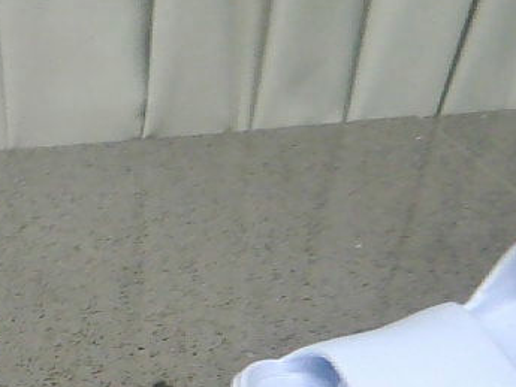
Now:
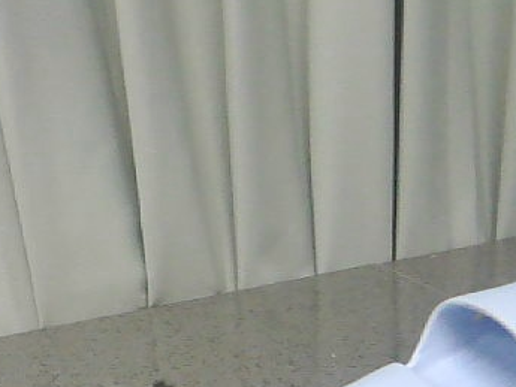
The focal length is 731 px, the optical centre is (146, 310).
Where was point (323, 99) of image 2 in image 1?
out of view
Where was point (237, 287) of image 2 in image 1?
[251, 126]
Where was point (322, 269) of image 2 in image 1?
[354, 115]
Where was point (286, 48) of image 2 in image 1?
out of view
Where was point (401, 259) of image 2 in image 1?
[447, 114]
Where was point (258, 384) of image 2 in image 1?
[265, 275]
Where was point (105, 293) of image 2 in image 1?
[91, 116]
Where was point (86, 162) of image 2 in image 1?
out of view
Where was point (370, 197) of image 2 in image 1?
[431, 33]
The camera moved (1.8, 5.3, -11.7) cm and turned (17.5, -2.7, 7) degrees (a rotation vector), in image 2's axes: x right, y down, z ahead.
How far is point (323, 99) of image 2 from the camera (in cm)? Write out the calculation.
Match in image 1: out of view, so can't triangulate
Depth: about 75.9 cm
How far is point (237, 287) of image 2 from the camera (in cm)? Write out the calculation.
Match in image 1: (251, 126)
Lens distortion: small
Without the rotation = (251, 126) rotated by (-17.5, 2.7, -7) degrees = (274, 339)
Parallax in y = 339 - 287 = 52 px
Pixels from centre = 339 - 310 = 29 px
Depth = (focal length * move down - pixels from centre * move ahead) / parallax = (731 * 5.3 - 29 * (-11.7)) / 52 = (3874.3 - (-339.3)) / 52 = 4213.6 / 52 = 81.0 cm
